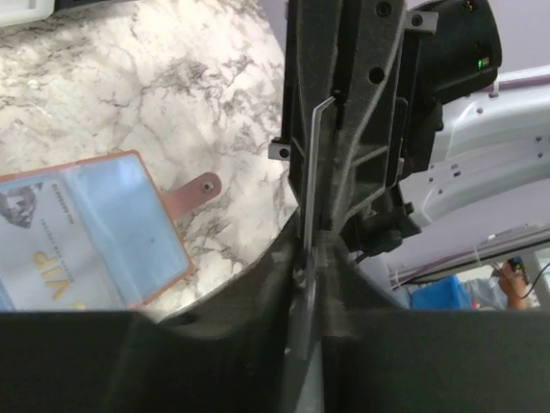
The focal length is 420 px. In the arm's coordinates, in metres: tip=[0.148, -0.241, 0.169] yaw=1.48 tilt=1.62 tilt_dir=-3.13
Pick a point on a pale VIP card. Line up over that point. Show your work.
Pale VIP card: pixel (26, 220)
Going straight down, the gripper lands at: (8, 340)
Gap right in the picture ≈ -0.027 m (measured in the arm's xy plane; from this camera angle, the point appears right of the landing spot)
Gap up in the picture ≈ 0.052 m
Picture right, in the arm's axes = (cos(yaw), sin(yaw)) = (cos(1.48), sin(1.48)) = (0.091, 0.996)
Picture up, in the arm's axes = (-sin(yaw), cos(yaw)) = (-0.996, 0.091)
Move = gap right × picture right + gap up × picture up = -0.027 × (0.091, 0.996) + 0.052 × (-0.996, 0.091) = (-0.054, -0.022) m
Goal = tip + move = (0.148, -0.241) + (-0.054, -0.022) = (0.094, -0.263) m
Distance to move = √((-0.054)² + (-0.022)²) = 0.058 m
Lined up already (within 0.02 m)? 0.058 ≥ 0.02, so no
